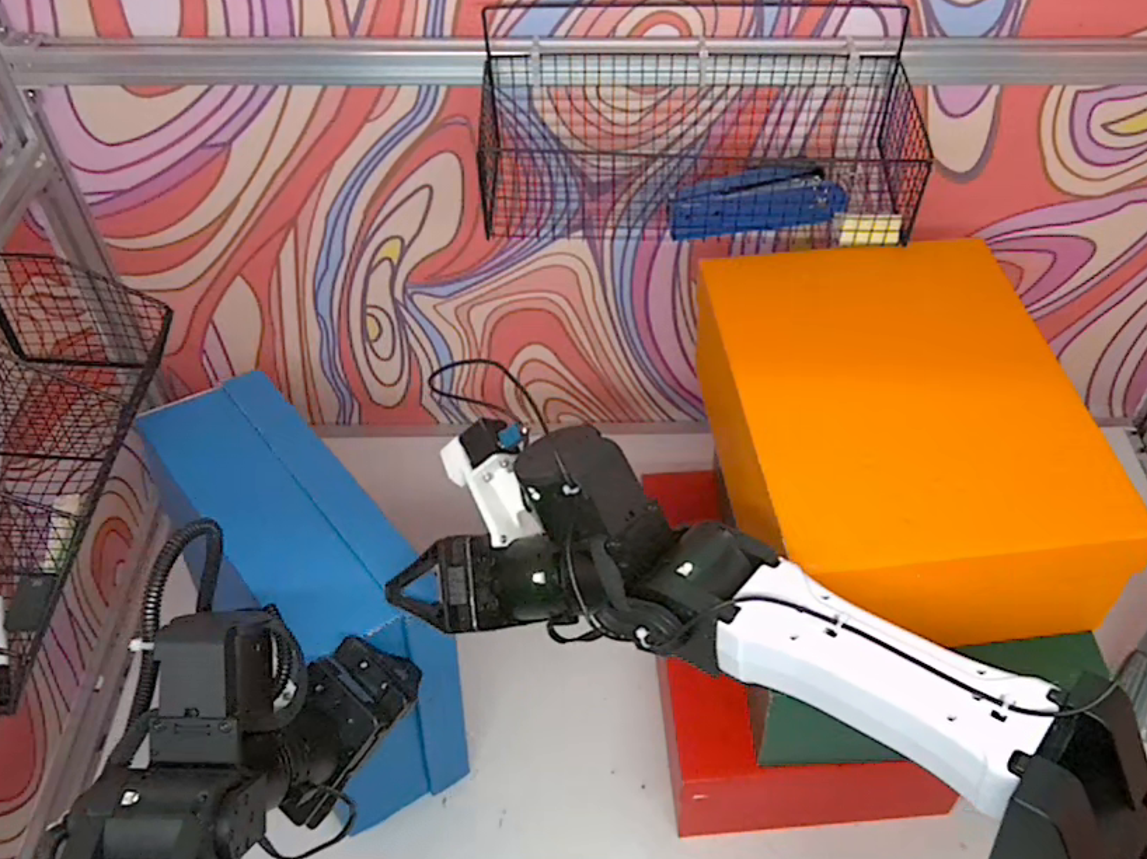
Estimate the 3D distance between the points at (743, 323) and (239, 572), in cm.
43.3
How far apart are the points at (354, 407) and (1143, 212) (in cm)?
89.6
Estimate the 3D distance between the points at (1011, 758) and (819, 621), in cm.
12.1
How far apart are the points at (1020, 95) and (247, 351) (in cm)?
85.8
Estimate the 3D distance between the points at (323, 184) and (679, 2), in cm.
38.9
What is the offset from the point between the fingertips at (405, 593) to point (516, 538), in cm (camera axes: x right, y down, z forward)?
8.8, -4.1, -5.5
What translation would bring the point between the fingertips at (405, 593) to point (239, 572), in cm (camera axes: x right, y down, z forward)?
-12.5, -1.6, 0.0
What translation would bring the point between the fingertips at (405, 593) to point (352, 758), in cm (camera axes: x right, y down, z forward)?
-1.7, 10.4, -8.8
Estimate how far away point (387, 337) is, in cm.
117.1
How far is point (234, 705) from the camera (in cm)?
58.7
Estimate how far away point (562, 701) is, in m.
1.015
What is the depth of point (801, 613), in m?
0.572
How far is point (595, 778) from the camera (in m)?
0.951
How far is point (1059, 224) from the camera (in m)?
1.057
